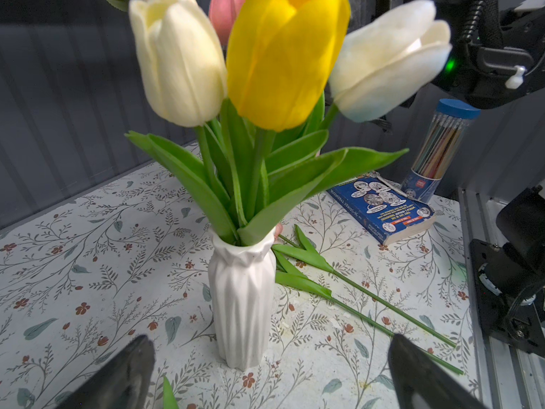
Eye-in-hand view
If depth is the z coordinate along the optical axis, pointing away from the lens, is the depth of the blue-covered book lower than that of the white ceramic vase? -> No.
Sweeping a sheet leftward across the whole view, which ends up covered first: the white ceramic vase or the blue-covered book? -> The blue-covered book.
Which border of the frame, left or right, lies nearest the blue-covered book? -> Right.
